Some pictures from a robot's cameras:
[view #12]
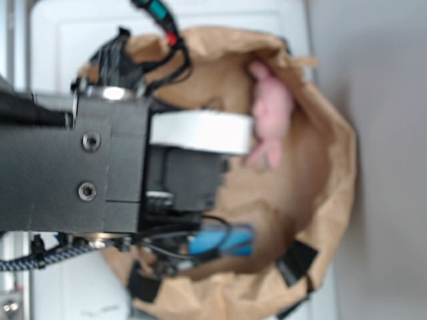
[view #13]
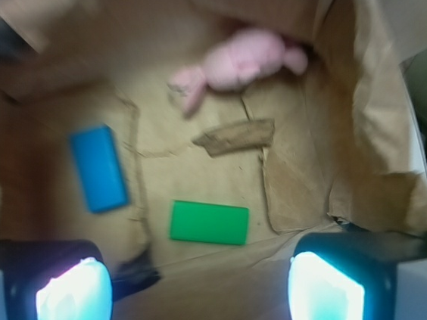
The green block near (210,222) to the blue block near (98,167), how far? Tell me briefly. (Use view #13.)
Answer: Somewhere around 95 mm.
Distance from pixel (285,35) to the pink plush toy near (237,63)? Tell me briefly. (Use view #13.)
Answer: It's about 39 mm.
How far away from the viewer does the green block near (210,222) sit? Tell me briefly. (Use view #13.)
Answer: The depth is 194 mm.
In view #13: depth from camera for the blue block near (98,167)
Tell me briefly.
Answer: I'd say 179 mm.
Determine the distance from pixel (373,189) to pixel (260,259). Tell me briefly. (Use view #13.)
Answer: It comes to 98 mm.
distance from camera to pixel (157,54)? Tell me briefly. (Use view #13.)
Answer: It's about 206 mm away.
